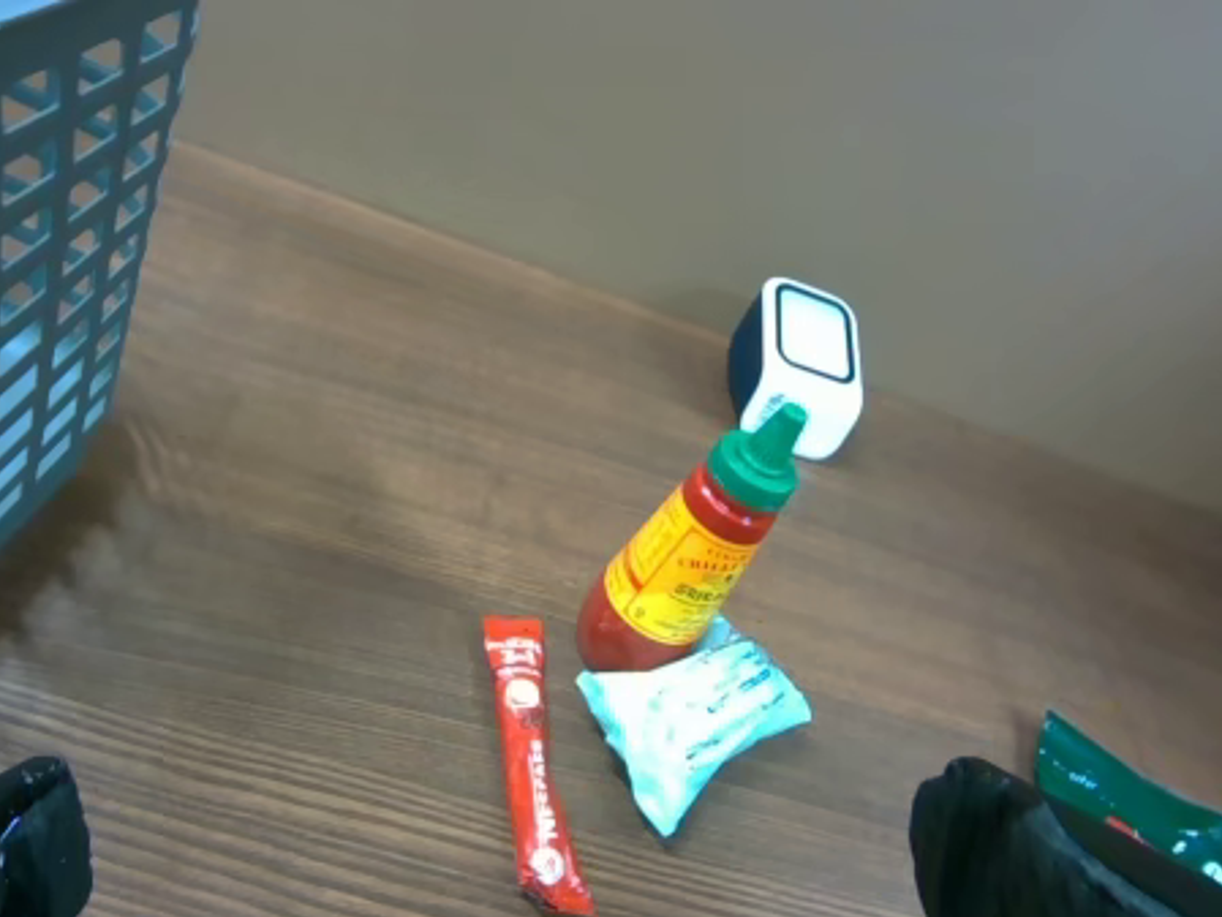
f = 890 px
Q: Going from the top of the image toward the bottom, which do you get to later: the white barcode scanner or the red sauce bottle at [665, 583]?
1. the red sauce bottle
2. the white barcode scanner
A: 1. the red sauce bottle
Q: In pixel coordinates where y counts downward from the top row, which of the white barcode scanner or the red sauce bottle at [665, 583] has the larger y value?
1. the red sauce bottle
2. the white barcode scanner
A: 1. the red sauce bottle
Q: If a radar at the camera scanned the scene, which of the red sauce bottle at [665, 583] or the white barcode scanner would give the shorter echo delay?
1. the red sauce bottle
2. the white barcode scanner
A: 1. the red sauce bottle
